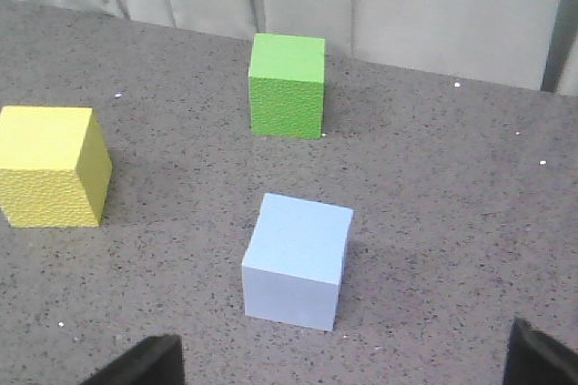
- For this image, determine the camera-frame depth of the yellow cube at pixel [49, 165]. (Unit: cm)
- 35.5cm
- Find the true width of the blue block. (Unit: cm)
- 5.9cm
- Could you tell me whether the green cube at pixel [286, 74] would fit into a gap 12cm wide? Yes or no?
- yes
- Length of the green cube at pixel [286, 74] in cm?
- 8.5cm
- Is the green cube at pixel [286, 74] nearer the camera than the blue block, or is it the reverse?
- the blue block
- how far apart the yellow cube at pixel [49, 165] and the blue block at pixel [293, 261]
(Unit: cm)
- 17.4cm
